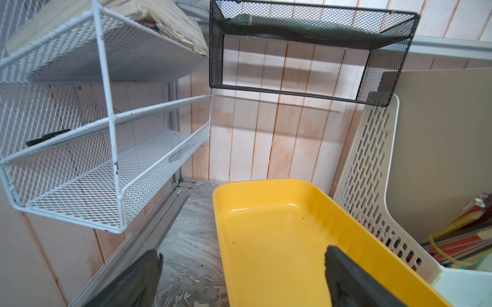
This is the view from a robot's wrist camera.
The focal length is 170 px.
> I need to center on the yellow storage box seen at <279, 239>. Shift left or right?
right
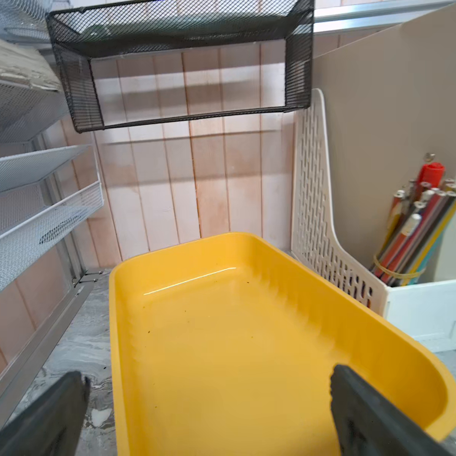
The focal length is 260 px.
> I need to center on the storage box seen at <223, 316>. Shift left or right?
right
